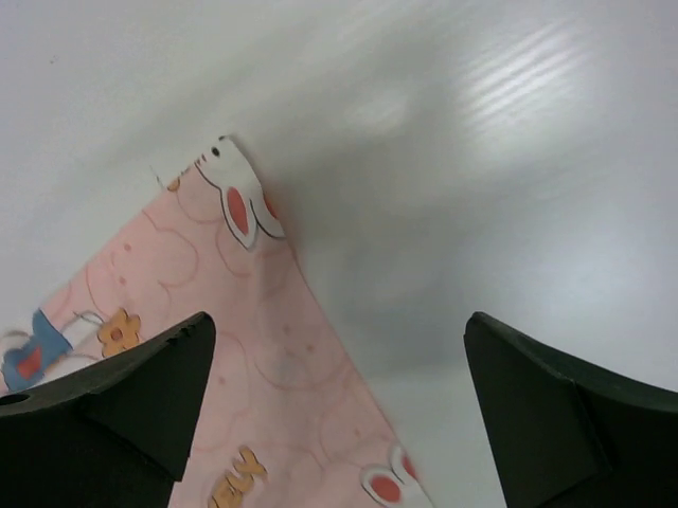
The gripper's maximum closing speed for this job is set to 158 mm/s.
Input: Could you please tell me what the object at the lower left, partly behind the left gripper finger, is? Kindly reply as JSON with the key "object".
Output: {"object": "cloth with a cartoon print"}
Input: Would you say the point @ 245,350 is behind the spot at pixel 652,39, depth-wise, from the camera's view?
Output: yes
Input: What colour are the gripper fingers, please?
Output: Black
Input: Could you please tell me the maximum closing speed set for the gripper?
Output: 158 mm/s
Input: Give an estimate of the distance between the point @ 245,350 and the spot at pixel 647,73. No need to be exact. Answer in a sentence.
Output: In the real scene, the point @ 245,350 and the spot at pixel 647,73 are separated by 23 centimeters, point to point.
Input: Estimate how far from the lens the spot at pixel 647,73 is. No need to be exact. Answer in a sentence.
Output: The camera's distance to the spot at pixel 647,73 comes out to 16 centimeters.
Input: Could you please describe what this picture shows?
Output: A pink cloth printed with cartoon rabbits lies on a smooth, shiny, pale grey surface, with two dark gripper fingers visible at the lower left and lower right.
